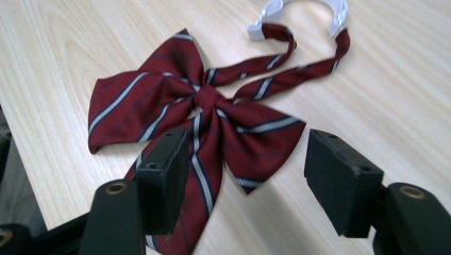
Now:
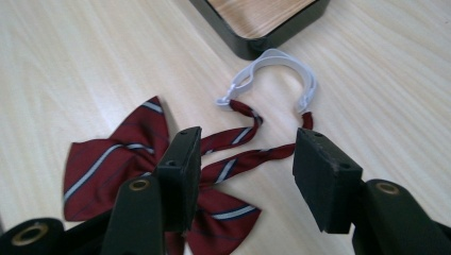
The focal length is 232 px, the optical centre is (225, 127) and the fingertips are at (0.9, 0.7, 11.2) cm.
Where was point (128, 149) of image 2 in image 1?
[158, 77]
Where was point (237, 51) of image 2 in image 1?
out of view
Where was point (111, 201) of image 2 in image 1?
[141, 126]
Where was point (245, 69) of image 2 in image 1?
[273, 1]
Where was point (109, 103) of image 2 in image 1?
[135, 43]
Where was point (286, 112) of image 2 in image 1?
[318, 38]
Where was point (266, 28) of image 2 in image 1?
out of view
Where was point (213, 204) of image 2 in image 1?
[252, 117]
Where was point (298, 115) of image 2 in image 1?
[330, 40]
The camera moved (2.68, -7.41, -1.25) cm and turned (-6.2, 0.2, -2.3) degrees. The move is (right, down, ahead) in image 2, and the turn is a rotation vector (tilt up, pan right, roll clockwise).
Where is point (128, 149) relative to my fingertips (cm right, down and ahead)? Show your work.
In image 1: (158, 77)
Lens distortion: small
Corrected for the turn = (158, 77) rotated by (6.2, -0.2, 2.3) degrees = (158, 47)
Shift in y = 47 - 149 = -102 px
Pixels from centre = 47 - 127 = -80 px
Depth = (focal length × move down - pixels from centre × move ahead) / shift = (232 × (-7.41) - (-80) × (-1.25)) / (-102) = (-1719.12 - 100) / (-102) = -1819.12 / (-102) = 17.8 cm
Right of the camera = (x - centre x) × depth / focal length = (128 - 225) × 17.8 / 232 = -7.4 cm
Down from the camera = (y - centre y) × depth / focal length = (149 - 127) × 17.8 / 232 = 1.7 cm
Offset = (right, down, depth) - fingertips = (-7.4, 1.7, 17.8) - (0.9, 0.7, 11.2) = (-8.3, 1.0, 6.6) cm
Would closing now pinch that exact spot? no
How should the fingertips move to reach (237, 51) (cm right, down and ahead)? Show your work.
In image 1: out of view, so can't triangulate
Depth ≈ 19.3 cm
Right of the camera = (x - centre x) × depth / focal length = (237 - 225) × 19.3 / 232 = 1.0 cm
Down from the camera = (y - centre y) × depth / focal length = (51 - 127) × 19.3 / 232 = -6.3 cm
Offset = (right, down, depth) - fingertips = (1.0, -6.3, 19.3) - (0.9, 0.7, 11.2) = (0.1, -7.0, 8.1) cm
Would closing now pinch that exact spot? no
